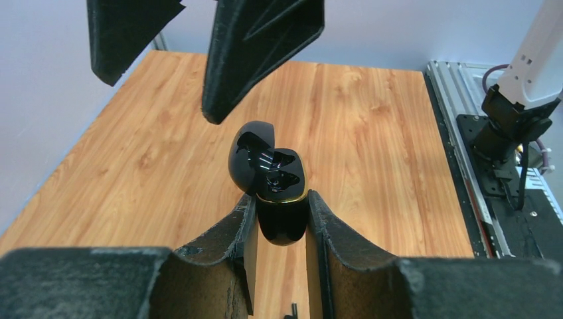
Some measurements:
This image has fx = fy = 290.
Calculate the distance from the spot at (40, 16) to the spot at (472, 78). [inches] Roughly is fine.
35 in
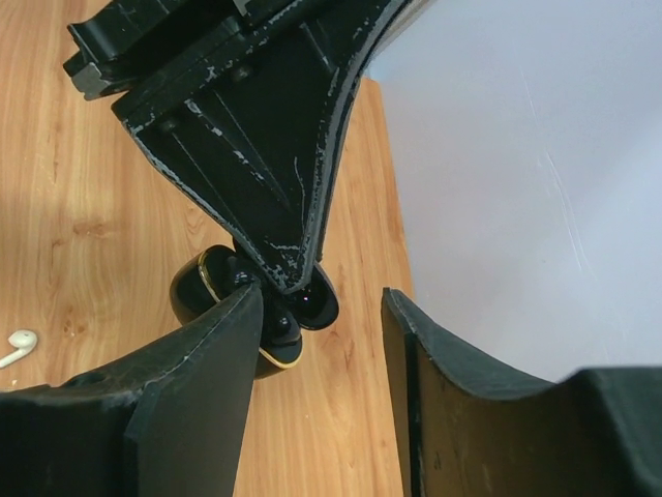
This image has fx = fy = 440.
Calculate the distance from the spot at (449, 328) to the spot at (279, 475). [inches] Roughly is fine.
11 in
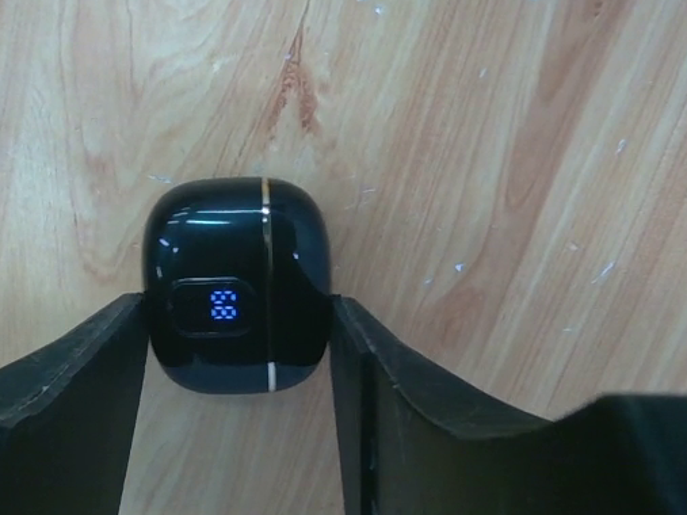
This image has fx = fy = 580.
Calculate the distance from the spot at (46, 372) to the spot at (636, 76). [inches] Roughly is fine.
6 in
